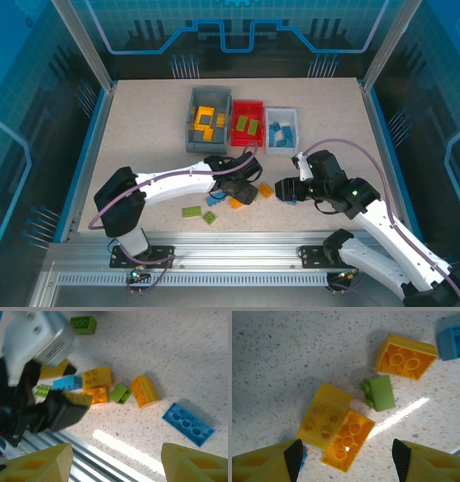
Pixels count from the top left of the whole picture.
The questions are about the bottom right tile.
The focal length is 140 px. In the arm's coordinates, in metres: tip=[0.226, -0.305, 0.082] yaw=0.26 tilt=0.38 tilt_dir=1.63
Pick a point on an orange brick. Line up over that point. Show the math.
Orange brick: pixel (348, 439)
Spot straight below the gripper: (344, 424)
Offset right in the picture ≈ 0.005 m
Offset up in the picture ≈ -0.017 m
Picture right, in the arm's axes = (cos(yaw), sin(yaw)) = (cos(0.26), sin(0.26)) = (0.966, 0.257)
Picture up, in the arm's axes = (-sin(yaw), cos(yaw)) = (-0.257, 0.966)
Move = offset right × picture right + offset up × picture up = 0.005 × (0.966, 0.257) + (-0.017) × (-0.257, 0.966) = (0.009, -0.015) m
Target = tip + move = (0.226, -0.305) + (0.009, -0.015) = (0.235, -0.320) m
Distance to move = √(0.009² + (-0.015)²) = 0.017 m
Already lined up (within 0.02 m)? 0.017 < 0.02, so yes
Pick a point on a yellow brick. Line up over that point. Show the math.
Yellow brick: pixel (324, 414)
Spot straight below the gripper: (344, 424)
Offset right in the picture ≈ -0.018 m
Offset up in the picture ≈ 0.015 m
Picture right, in the arm's axes = (cos(yaw), sin(yaw)) = (cos(0.26), sin(0.26)) = (0.966, 0.257)
Picture up, in the arm's axes = (-sin(yaw), cos(yaw)) = (-0.257, 0.966)
Move = offset right × picture right + offset up × picture up = -0.018 × (0.966, 0.257) + 0.015 × (-0.257, 0.966) = (-0.021, 0.010) m
Target = tip + move = (0.226, -0.305) + (-0.021, 0.010) = (0.205, -0.295) m
Distance to move = √((-0.021)² + 0.010²) = 0.023 m
Already lined up (within 0.02 m)? 0.023 ≥ 0.02, so no
